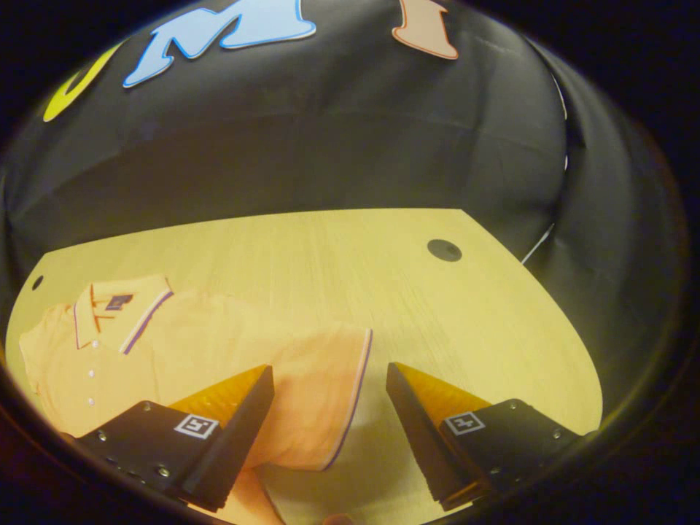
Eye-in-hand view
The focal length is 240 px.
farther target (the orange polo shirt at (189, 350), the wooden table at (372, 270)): The wooden table.
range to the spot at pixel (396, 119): 298mm.
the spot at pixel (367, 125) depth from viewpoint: 299mm.
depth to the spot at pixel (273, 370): 161mm.
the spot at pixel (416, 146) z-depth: 336mm.
